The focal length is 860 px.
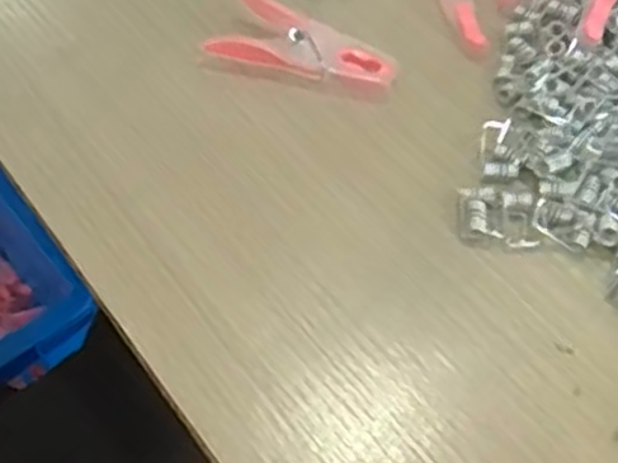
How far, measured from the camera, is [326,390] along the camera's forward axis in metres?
0.286

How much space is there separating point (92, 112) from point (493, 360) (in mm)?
187

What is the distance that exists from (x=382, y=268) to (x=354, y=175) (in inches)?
1.67

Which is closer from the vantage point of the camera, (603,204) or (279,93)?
(603,204)

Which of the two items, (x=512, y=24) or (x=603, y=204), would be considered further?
(x=512, y=24)

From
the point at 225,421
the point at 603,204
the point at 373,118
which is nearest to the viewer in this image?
the point at 225,421

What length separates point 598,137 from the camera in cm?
33.4

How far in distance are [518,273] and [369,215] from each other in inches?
2.33

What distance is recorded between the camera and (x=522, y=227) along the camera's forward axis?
316mm

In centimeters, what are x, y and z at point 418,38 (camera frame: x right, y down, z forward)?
(4.9, -8.6, 37.7)

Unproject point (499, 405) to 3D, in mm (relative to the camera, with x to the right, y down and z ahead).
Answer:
(63, 58, 285)

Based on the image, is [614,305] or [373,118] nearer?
[614,305]

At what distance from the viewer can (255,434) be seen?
0.905ft

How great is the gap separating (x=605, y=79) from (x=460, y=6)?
0.073 m

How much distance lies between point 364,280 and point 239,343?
5.1cm

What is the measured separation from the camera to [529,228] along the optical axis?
1.036 ft

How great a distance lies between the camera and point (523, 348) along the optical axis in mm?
297

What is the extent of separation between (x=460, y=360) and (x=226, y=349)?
0.080 m

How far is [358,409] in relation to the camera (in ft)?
0.925

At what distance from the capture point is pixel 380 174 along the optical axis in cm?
33.6

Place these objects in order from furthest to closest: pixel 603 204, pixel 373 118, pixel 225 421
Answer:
1. pixel 373 118
2. pixel 603 204
3. pixel 225 421

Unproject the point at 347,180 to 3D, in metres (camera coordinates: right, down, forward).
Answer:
(0.015, -0.020, 0.333)

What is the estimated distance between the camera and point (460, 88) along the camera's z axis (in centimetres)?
36.1
